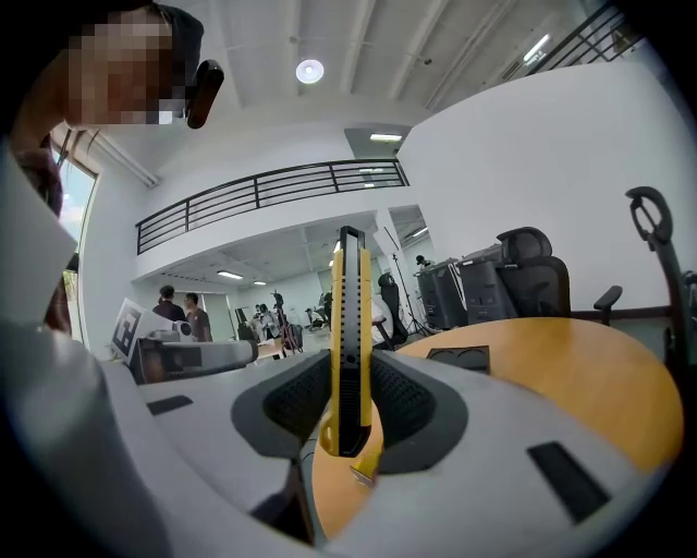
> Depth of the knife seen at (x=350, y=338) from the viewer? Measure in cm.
10.3
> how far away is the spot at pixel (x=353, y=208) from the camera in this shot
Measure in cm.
300.6
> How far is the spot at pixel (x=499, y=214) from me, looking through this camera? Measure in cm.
171.2
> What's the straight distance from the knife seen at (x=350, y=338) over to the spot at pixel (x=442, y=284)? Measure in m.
2.570
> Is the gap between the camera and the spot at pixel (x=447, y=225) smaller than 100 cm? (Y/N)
N
